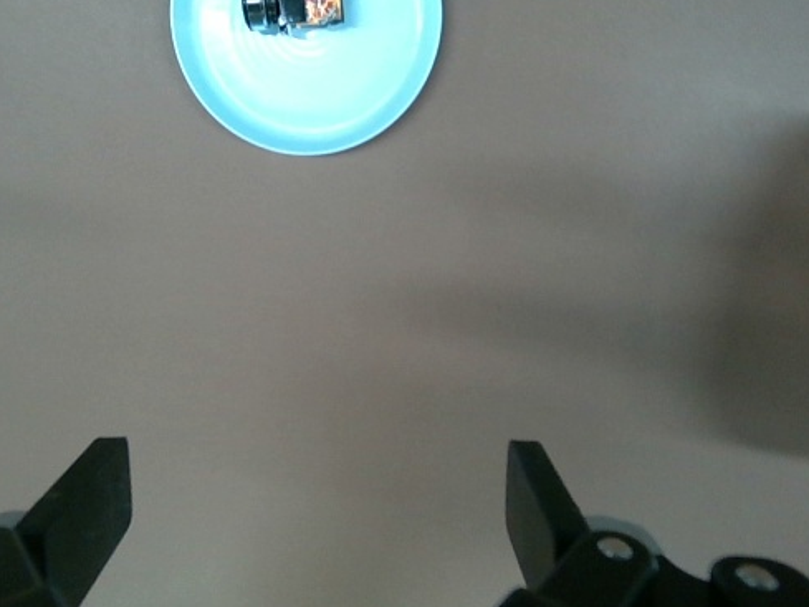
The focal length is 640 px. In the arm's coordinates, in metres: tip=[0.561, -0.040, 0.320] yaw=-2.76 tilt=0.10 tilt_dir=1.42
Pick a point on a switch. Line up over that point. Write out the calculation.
Switch: at (292, 0)
Where the gripper would land: (368, 241)
Error right in the picture ≈ -0.047 m
Error up in the picture ≈ 0.168 m
Picture right, in the arm's axes = (cos(yaw), sin(yaw)) = (cos(-2.76), sin(-2.76)) = (-0.928, -0.372)
Picture up, in the arm's axes = (-sin(yaw), cos(yaw)) = (0.372, -0.928)
Move = error right * picture right + error up * picture up = -0.047 * (-0.928, -0.372) + 0.168 * (0.372, -0.928) = (0.106, -0.138) m
Goal = tip + move = (0.561, -0.040) + (0.106, -0.138) = (0.667, -0.178) m
Distance to move = sqrt(0.106^2 + (-0.138)^2) = 0.174 m
Already lined up (within 0.02 m)? 0.174 >= 0.02, so no
